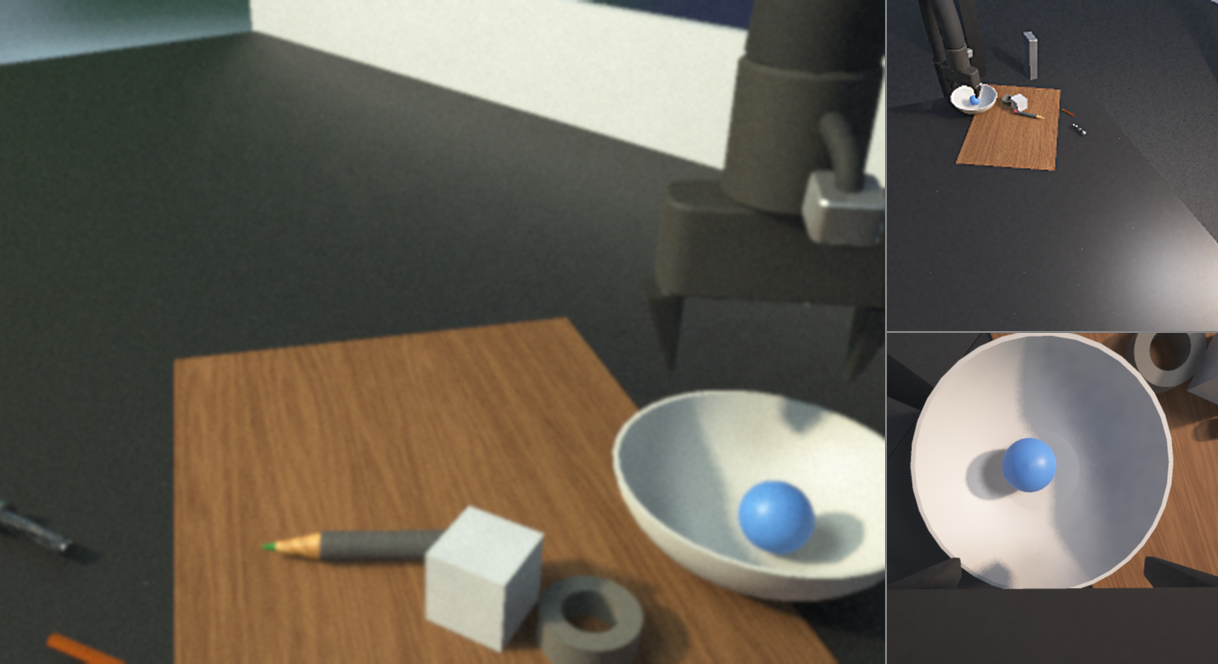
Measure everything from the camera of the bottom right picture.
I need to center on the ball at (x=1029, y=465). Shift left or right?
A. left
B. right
A
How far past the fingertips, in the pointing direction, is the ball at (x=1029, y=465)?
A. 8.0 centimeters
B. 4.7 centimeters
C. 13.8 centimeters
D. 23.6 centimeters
B
